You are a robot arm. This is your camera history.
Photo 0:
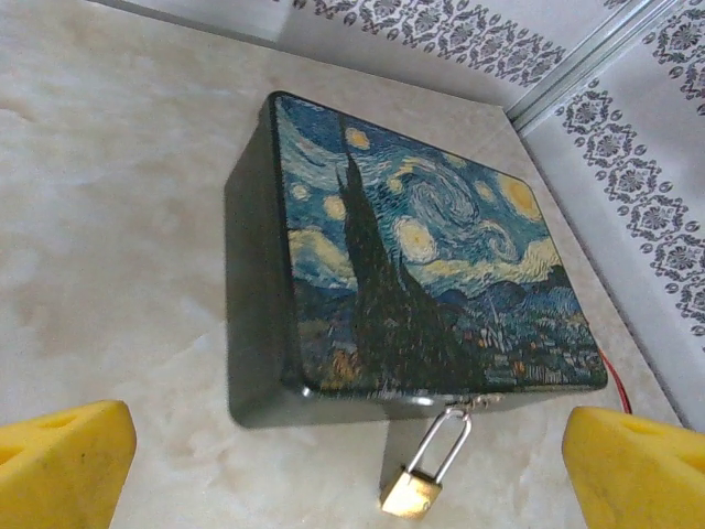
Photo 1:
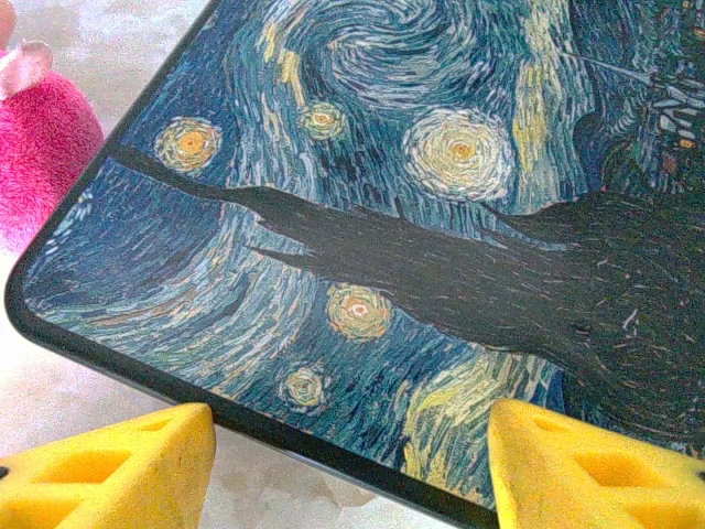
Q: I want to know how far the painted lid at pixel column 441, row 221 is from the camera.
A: 11.0 centimeters
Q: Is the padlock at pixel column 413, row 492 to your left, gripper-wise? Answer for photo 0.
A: no
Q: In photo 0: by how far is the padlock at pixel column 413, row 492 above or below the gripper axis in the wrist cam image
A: 15.6 centimeters down
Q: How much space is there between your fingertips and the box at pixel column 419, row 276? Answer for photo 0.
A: 15.5 centimeters
